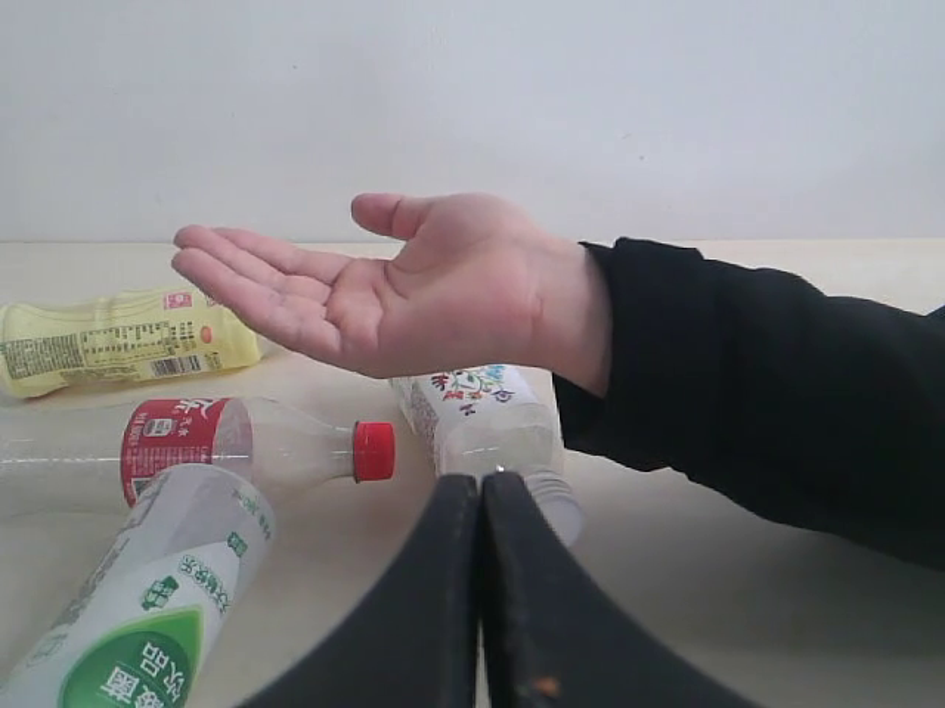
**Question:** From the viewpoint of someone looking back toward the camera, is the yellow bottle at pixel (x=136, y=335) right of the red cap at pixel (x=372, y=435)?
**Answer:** yes

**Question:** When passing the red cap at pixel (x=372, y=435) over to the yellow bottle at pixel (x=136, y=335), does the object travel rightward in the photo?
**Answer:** no

